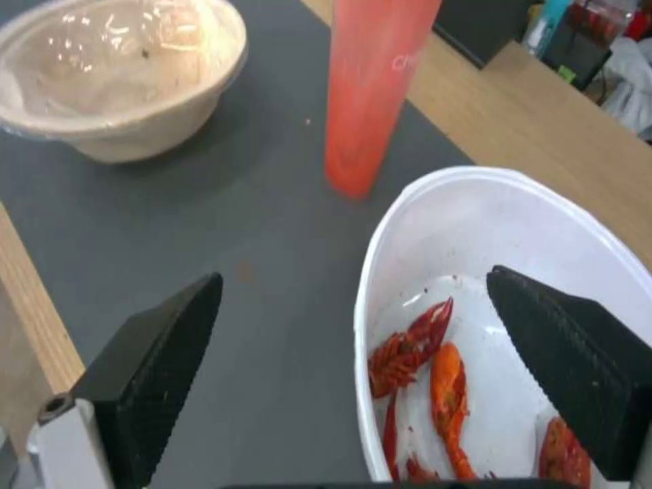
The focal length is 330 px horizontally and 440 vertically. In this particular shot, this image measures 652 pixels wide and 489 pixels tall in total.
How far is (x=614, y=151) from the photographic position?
46.0 centimetres

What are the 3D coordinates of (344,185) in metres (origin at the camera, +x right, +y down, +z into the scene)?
(0.018, -0.046, 0.335)

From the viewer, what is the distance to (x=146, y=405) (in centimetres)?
7.7

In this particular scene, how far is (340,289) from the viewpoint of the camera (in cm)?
29.9

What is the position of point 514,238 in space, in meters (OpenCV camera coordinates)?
(0.160, -0.004, 0.280)

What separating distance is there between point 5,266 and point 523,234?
0.422 meters

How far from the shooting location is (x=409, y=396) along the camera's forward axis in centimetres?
26.7

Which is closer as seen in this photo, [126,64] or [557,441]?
[557,441]

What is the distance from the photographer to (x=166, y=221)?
0.300m

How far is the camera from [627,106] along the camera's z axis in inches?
54.81

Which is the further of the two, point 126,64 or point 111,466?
point 126,64

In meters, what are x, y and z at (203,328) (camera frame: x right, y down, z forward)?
(-0.040, 0.020, 0.106)

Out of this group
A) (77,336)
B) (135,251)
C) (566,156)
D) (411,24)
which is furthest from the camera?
(566,156)

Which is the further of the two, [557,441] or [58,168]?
[58,168]

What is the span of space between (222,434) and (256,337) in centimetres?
5.9

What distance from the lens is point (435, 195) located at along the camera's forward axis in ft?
0.839

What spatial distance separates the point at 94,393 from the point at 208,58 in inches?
13.07

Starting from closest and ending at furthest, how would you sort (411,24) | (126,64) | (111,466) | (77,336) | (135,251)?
(111,466)
(411,24)
(77,336)
(135,251)
(126,64)

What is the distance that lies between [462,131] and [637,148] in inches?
11.04

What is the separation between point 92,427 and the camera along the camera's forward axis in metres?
0.066

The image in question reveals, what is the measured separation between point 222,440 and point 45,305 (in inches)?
6.32

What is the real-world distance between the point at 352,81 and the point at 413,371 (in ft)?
0.573

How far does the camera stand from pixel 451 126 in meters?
0.420
